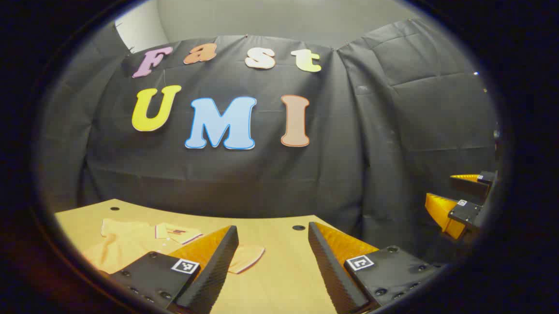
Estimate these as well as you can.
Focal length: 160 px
**Depth of pixel column 201, row 174 from the viewer, in inches? Leave out the unit.**
26.8

**In this picture, how far from the camera is pixel column 212, row 186, in inches? Leave out the unit.**
26.9

**Check whether the distance from the camera to pixel column 296, row 158 exceeds 60 in.**
no

**please estimate depth for pixel column 225, row 114
Measure in inches. Leave out the unit.**
29.2

**Between pixel column 384, row 113 and pixel column 216, row 131, how far is it, in inches? Leave out the unit.**
35.9

**What depth would a depth sensor at the camera report for pixel column 384, row 113, in inches? Leave out the unit.**
26.8

**What's the depth to pixel column 216, row 131, in inches? Leave out the unit.**
28.6

**Distance of pixel column 177, row 158 from the lens, in inches? Leave out the unit.**
26.3

